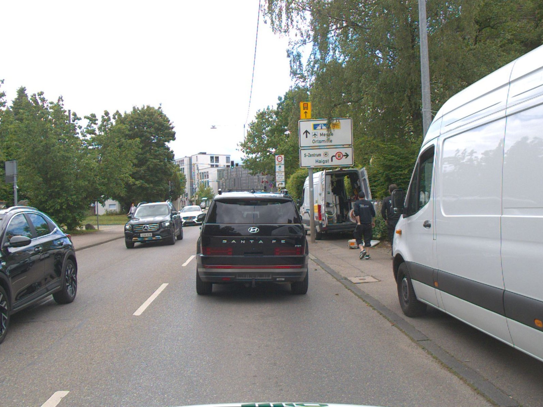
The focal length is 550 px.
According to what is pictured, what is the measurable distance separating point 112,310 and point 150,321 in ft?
3.04

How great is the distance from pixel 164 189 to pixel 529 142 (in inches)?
2149

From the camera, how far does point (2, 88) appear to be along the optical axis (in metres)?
19.4

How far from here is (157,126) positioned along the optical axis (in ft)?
183

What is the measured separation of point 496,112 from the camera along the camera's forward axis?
188 inches

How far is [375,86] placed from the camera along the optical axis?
1745 cm

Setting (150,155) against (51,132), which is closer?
(51,132)

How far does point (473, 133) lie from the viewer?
5.25 metres

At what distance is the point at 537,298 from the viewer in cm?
410

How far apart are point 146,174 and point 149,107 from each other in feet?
24.4

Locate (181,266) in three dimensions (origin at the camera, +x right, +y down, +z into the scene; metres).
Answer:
(-2.20, 1.46, 13.31)

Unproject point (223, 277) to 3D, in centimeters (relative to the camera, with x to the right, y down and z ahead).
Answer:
(-74, 107, 832)

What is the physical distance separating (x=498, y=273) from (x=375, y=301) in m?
3.86

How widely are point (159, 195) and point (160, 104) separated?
43.3 ft

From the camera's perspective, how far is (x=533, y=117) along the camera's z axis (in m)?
4.19

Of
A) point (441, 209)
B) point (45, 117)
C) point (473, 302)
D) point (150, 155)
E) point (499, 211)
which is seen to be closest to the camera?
point (499, 211)

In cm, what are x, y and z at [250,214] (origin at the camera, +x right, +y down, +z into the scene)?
(-32, 16, 844)

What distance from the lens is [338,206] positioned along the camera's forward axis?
70.7 feet

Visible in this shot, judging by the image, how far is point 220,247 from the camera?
27.4 ft

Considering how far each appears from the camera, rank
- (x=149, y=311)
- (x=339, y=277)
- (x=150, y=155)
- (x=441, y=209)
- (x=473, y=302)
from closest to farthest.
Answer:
(x=473, y=302), (x=441, y=209), (x=149, y=311), (x=339, y=277), (x=150, y=155)

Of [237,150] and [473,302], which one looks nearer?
[473,302]

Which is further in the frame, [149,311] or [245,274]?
[245,274]

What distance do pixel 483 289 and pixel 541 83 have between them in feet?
5.92
